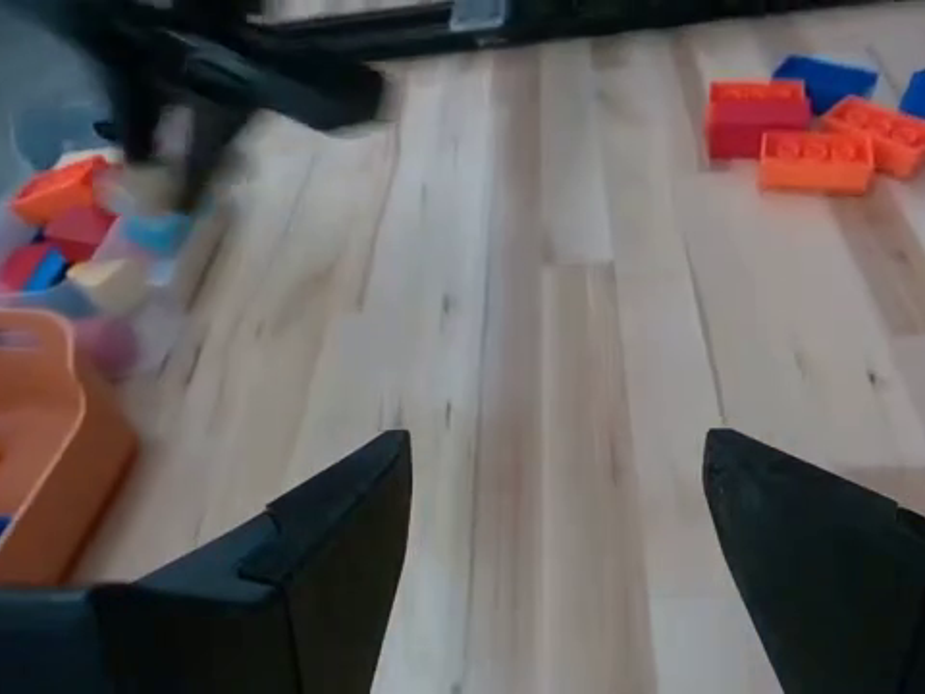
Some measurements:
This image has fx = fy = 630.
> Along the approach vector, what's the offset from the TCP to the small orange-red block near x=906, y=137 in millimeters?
314 mm.
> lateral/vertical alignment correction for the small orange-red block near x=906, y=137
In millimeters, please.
Right by 244 mm and up by 50 mm.
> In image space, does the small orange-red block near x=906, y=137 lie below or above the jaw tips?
Above.
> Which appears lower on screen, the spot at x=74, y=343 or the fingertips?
The fingertips.
